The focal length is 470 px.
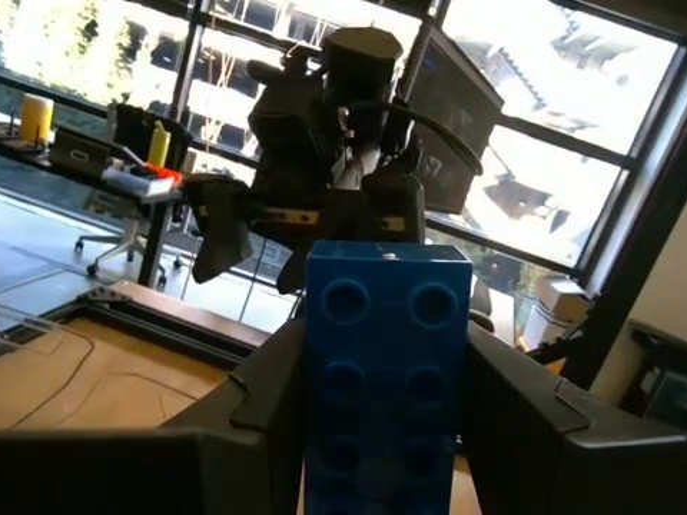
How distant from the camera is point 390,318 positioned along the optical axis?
88mm

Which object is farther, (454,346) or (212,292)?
(212,292)

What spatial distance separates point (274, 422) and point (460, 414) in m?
0.04

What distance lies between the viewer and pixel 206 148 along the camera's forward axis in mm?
3492

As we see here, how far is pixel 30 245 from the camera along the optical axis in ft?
9.98

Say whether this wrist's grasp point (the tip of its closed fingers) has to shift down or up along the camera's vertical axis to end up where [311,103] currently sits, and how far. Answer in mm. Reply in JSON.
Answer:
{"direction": "up", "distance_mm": 133}

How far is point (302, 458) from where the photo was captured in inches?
3.48

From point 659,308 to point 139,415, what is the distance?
3416mm

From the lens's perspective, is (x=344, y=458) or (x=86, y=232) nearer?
(x=344, y=458)

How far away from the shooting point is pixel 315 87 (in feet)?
1.15

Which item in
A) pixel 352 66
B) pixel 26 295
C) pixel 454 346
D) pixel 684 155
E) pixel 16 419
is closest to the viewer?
pixel 454 346

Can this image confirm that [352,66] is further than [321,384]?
Yes

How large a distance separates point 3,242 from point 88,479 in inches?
144.63

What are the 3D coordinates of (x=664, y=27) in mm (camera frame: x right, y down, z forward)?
(2047, -1464, 2939)

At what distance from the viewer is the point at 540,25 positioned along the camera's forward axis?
10.383 feet

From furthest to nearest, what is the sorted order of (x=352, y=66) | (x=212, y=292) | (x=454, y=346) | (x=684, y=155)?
(x=212, y=292), (x=684, y=155), (x=352, y=66), (x=454, y=346)

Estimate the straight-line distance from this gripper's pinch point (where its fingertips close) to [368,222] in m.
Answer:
0.24

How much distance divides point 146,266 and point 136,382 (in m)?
1.89

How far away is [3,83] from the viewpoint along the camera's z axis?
3.44m

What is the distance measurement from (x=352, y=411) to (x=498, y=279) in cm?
361.4

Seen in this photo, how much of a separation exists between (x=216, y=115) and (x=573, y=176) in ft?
8.72

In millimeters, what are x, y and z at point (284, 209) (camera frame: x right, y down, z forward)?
(-48, -38, 371)

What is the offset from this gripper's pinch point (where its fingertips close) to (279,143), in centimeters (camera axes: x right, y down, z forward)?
(-5.7, -10.5, 23.6)

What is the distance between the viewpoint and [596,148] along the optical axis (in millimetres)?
3266

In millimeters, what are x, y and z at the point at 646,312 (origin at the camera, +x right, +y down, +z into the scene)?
(2013, 367, 3059)

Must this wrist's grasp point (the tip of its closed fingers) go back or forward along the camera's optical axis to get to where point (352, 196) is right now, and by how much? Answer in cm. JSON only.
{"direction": "forward", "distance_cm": 24.6}

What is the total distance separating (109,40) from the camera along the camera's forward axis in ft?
11.09
